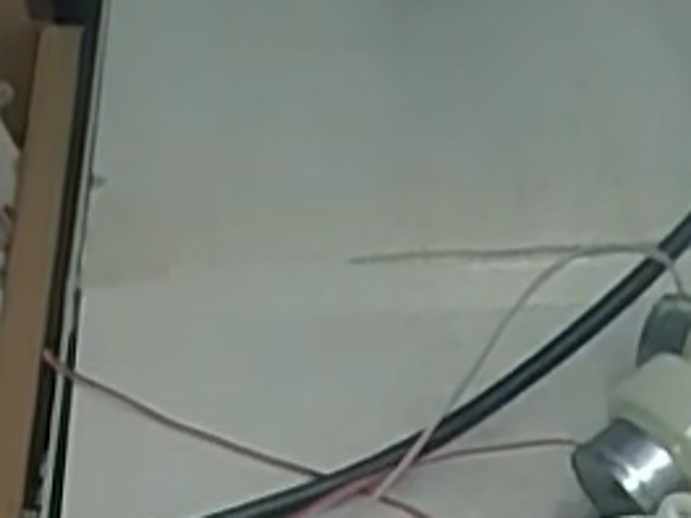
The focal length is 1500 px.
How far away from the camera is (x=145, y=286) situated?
346mm

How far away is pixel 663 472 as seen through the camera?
27.1 cm

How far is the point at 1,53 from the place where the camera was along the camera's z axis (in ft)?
1.923

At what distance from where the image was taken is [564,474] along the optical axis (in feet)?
0.933

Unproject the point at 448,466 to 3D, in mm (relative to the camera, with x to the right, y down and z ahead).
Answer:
(20, 40, 287)

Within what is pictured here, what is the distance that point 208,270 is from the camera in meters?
0.339

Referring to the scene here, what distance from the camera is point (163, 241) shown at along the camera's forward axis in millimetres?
341

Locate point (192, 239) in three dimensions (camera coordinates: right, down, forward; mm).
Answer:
(-35, -4, 339)

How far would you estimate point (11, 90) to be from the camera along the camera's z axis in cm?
59.1

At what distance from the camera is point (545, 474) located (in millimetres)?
285

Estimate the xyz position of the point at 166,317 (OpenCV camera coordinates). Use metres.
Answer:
(-0.042, 0.014, 0.347)

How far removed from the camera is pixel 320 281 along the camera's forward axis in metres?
0.344
